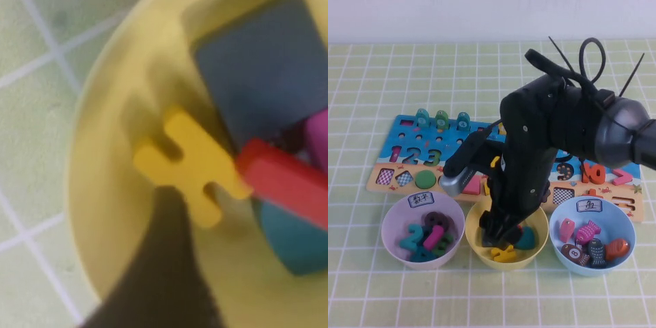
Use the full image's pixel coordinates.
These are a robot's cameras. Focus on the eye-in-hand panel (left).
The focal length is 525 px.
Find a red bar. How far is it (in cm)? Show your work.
Pixel: (298, 184)
Edges: (286, 209), (309, 164)
Size in pixels = √((309 − 286)² + (209 − 164)²) = 51 px
Physical size ≈ 1.4 cm
Depth = focal length × physical size ÷ size in pixels = 525 × 1.4 ÷ 51 = 14.4 cm
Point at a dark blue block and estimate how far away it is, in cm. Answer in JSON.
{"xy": [269, 66], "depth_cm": 14.7}
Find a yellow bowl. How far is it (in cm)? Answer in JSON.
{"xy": [99, 172], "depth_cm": 14.7}
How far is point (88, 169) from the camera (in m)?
0.140
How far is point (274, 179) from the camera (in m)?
0.143
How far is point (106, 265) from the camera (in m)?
0.138
